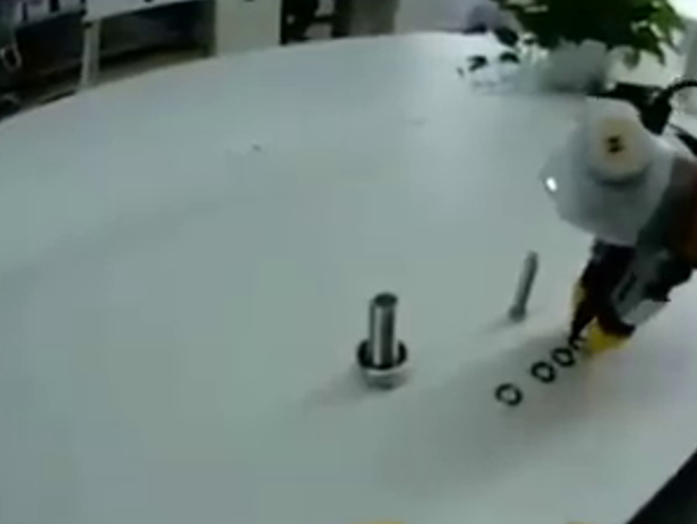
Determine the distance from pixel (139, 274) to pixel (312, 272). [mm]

169mm

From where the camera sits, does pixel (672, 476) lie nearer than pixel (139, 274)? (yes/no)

yes

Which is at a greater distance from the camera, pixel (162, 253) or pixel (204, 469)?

pixel (162, 253)

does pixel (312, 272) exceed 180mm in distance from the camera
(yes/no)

yes

